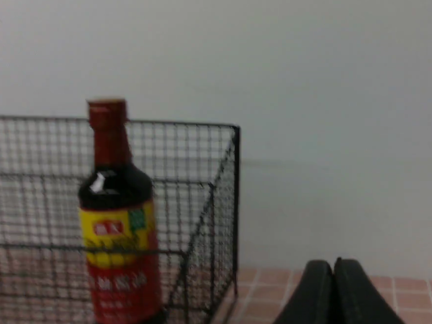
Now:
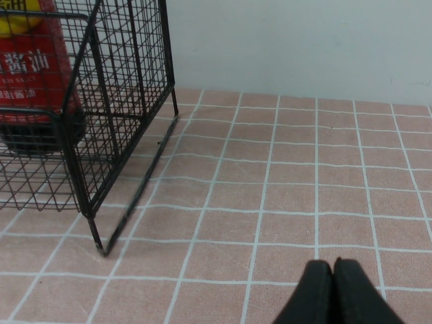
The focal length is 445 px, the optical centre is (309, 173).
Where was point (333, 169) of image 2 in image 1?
out of view
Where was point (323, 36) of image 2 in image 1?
[362, 223]
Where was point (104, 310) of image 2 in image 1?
out of view
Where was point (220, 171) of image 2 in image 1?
out of view
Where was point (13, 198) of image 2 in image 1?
out of view
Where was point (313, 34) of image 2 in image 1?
[354, 222]
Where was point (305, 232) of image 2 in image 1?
out of view
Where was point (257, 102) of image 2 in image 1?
hidden
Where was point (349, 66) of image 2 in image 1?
[386, 247]
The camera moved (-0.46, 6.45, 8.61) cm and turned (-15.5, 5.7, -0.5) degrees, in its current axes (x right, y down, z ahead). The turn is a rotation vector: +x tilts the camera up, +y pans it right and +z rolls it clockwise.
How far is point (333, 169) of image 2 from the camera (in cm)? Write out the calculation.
Match in image 1: out of view, so can't triangulate
Depth by eye ~ 43.2 cm
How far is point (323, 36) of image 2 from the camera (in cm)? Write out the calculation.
Match in image 1: (362, 223)
Lens distortion: small
With the camera's turn undone = (362, 223) rotated by (15.5, -5.7, 0.5) degrees = (317, 102)
Shift in y = 102 - 36 = 66 px
Pixels from centre = 102 - 173 = -71 px
Depth = (focal length * move down - pixels from centre * move ahead) / shift = (445 * 6.45 - (-71) * 8.61) / 66 = (2870.25 - (-611.31)) / 66 = 3481.56 / 66 = 52.8 cm
